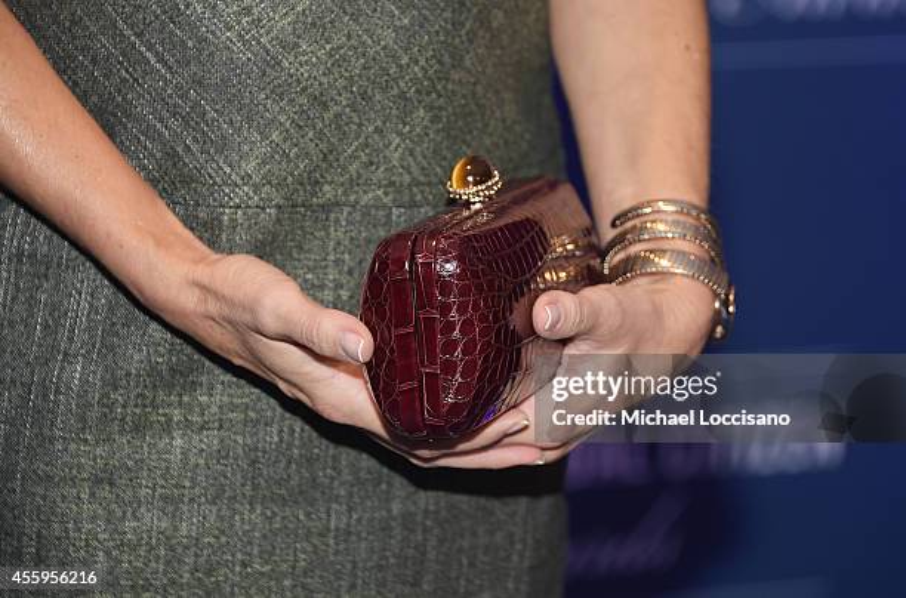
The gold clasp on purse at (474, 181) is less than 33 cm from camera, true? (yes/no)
no
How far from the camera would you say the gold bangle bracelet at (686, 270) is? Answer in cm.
85.8
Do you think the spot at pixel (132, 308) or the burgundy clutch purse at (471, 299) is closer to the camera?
burgundy clutch purse at (471, 299)
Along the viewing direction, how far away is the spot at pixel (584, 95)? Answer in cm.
95.1
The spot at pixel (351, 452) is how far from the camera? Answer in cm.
85.4
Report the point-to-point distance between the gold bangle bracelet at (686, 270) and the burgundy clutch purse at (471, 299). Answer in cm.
17.9
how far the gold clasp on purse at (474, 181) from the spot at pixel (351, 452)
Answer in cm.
14.8
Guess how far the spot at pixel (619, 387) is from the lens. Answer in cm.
81.6
